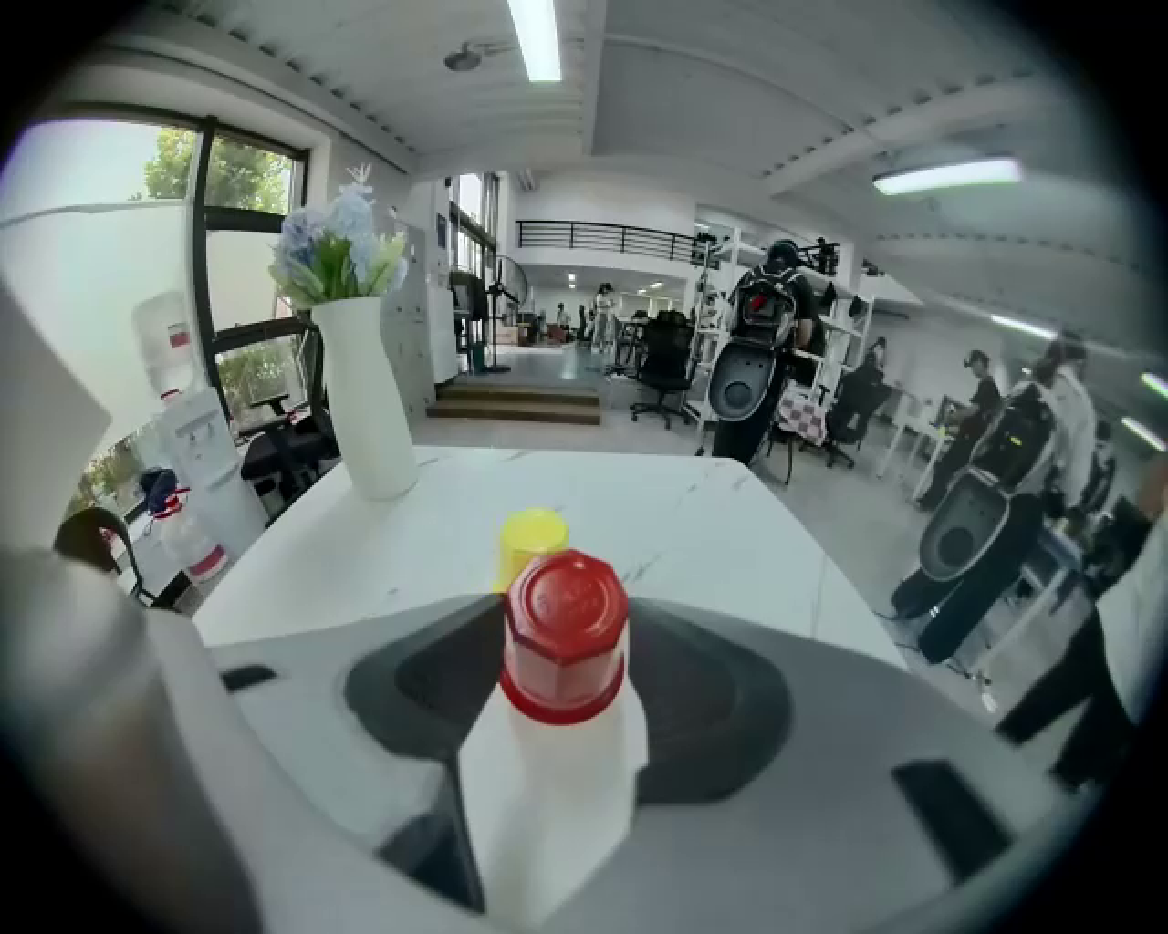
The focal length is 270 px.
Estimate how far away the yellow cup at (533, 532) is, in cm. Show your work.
Physical span ~ 5.5 cm
Opposite edges: (498, 558), (561, 514)
Span in pixels = sqrt((561 - 498)**2 + (558 - 514)**2) = 77 px
Distance = focal length * physical span / span in pixels = 270 * 5.5 / 77 = 19.3 cm
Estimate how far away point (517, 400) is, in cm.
286.7
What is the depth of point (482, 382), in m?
3.089
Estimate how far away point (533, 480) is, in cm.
38.1
